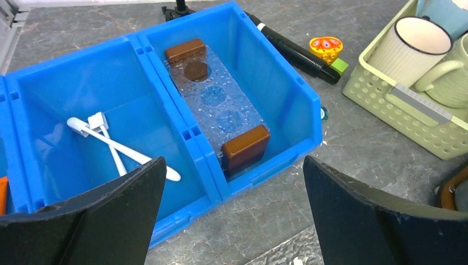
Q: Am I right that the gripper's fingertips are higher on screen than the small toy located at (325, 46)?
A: No.
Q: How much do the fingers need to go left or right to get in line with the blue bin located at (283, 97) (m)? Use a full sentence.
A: Taken left-right from the claw, the blue bin located at (283, 97) is located 0.065 m right.
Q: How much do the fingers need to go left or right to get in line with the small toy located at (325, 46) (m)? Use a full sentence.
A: Taken left-right from the claw, the small toy located at (325, 46) is located 0.165 m right.
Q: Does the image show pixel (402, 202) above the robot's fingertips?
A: No.
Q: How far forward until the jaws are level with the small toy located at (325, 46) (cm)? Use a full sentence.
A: The remaining forward travel before the fingers are even with the small toy located at (325, 46) is 31.5 cm.
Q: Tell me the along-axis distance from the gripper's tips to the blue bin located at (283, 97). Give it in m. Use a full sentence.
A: In the gripper's forward direction, the gap from the tips to the blue bin located at (283, 97) measures 0.164 m.
